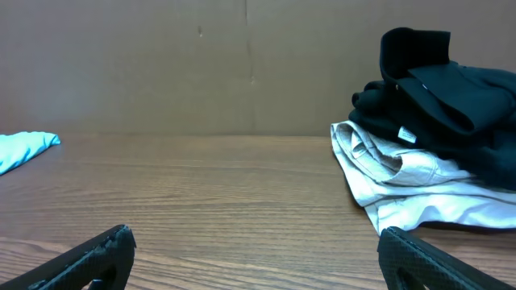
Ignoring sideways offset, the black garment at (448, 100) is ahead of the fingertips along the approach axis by 9in.
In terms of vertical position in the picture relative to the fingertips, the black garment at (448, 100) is further up.
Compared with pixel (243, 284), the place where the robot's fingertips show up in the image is higher.
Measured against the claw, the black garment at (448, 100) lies right.
